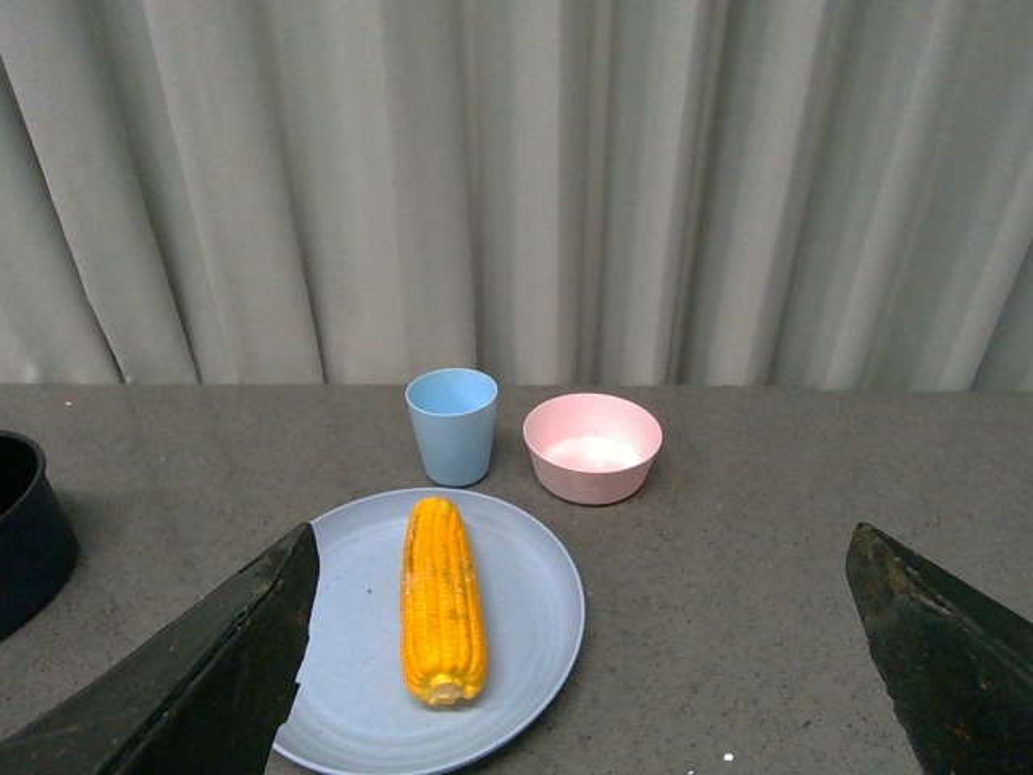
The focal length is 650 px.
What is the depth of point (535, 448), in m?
0.58
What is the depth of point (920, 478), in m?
0.57
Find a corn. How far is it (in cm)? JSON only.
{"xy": [443, 598], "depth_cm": 38.8}
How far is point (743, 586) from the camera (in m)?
0.46
